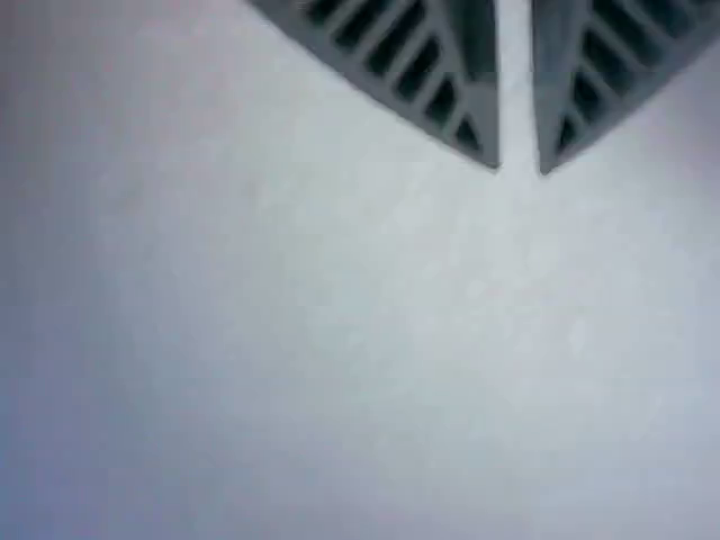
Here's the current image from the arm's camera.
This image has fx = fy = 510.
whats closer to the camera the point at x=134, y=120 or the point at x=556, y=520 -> The point at x=556, y=520.
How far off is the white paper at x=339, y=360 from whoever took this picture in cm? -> Roughly 17.3 centimetres.
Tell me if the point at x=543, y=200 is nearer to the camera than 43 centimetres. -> Yes.
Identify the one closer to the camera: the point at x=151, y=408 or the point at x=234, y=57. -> The point at x=151, y=408.
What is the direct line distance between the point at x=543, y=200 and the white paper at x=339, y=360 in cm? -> Roughly 11.0 centimetres.
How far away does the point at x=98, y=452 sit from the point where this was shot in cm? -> Roughly 15.1 centimetres.
